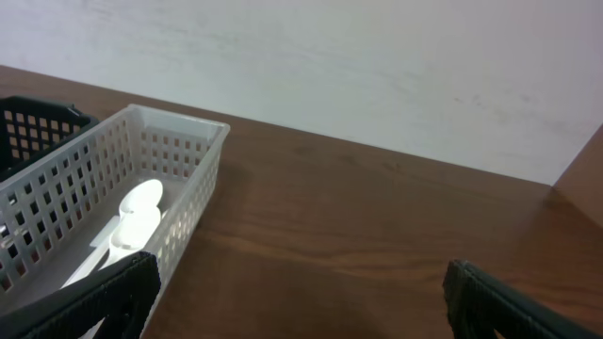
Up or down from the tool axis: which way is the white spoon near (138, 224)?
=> Down
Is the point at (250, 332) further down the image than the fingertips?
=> Yes
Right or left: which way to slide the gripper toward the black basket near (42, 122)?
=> Left
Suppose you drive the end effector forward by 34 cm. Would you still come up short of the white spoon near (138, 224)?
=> No
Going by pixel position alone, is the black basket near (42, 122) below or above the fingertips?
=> Above
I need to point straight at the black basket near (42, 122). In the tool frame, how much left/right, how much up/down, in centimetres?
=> Left by 29.3 cm, down by 2.5 cm
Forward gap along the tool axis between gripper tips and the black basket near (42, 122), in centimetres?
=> 26.1 cm
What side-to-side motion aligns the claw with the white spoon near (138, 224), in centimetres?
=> Left by 16.4 cm
